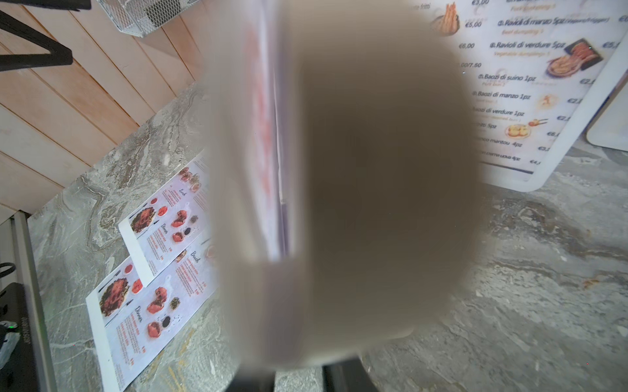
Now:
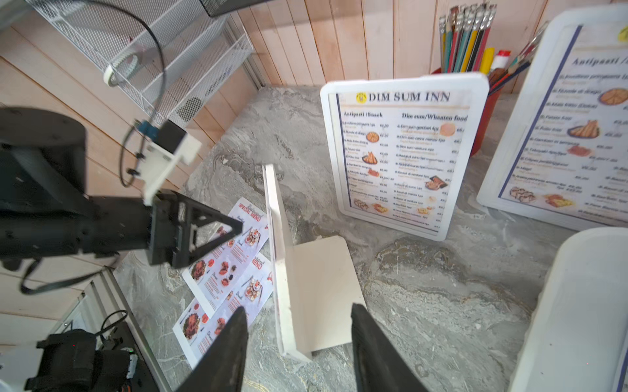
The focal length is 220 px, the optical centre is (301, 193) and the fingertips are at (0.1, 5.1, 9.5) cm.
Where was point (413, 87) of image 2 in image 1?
out of view
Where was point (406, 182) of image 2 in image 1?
[506, 67]
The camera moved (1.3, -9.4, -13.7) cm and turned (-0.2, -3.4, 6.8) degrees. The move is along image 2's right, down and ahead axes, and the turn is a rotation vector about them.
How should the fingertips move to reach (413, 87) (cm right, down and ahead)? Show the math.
Same point in image 1: out of view, so can't triangulate
Depth ~ 21.9 cm
Right of the camera ~ 11.2 cm
Down from the camera ~ -9.9 cm
From the fingertips = (right, down, depth) - fingertips = (11.2, -9.9, 21.9) - (0.1, 5.1, 9.5) = (11.1, -15.0, 12.4) cm
Between the fingers? no
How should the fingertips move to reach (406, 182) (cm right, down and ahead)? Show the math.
Same point in image 1: (506, 67)
Lens distortion: small
Without the rotation = (506, 67) rotated by (0.2, 3.4, -6.8) degrees = (514, 33)
Shift in y = 33 - 182 = -149 px
Pixels from centre = 33 - 193 = -160 px
Depth = (focal length * move down - pixels from centre * move ahead) / shift = (220 * (-9.4) - (-160) * (-13.7)) / (-149) = (-2068 - 2192) / (-149) = -4260 / (-149) = 28.6 cm
Right of the camera ~ 13.8 cm
Down from the camera ~ -1.4 cm
From the fingertips = (right, down, depth) - fingertips = (13.8, -1.4, 28.6) - (0.1, 5.1, 9.5) = (13.7, -6.5, 19.1) cm
Between the fingers? no
